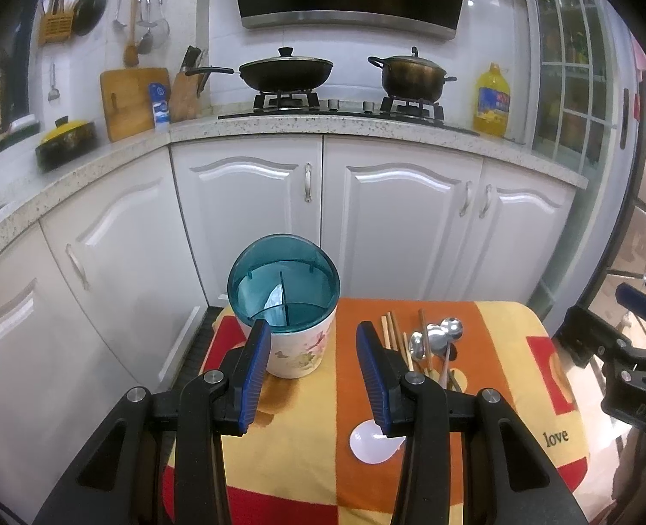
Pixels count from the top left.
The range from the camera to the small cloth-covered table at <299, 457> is 0.23 m.
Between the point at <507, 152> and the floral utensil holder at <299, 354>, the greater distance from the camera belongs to the point at <507, 152>.
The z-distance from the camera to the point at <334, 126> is 0.57 m.
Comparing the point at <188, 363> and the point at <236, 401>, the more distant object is the point at <188, 363>.
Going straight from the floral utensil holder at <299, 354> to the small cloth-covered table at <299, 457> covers 0.12 m.
